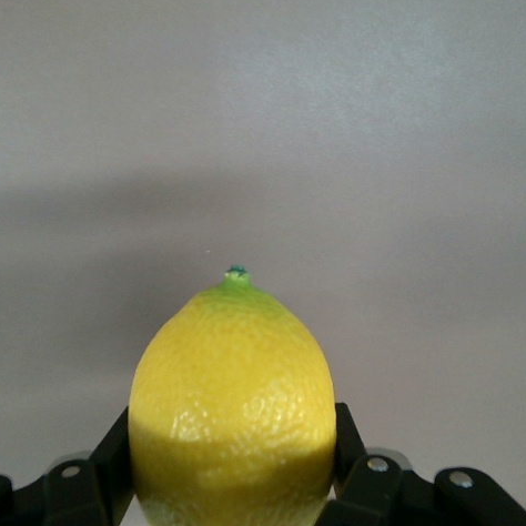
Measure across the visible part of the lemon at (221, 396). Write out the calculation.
Actual span ≈ 6.6 cm
Endpoints: (130, 396), (333, 396)
Span in the image = 333 − 130 = 203 px
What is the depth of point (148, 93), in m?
0.274
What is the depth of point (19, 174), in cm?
28.6
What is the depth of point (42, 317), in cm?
32.1
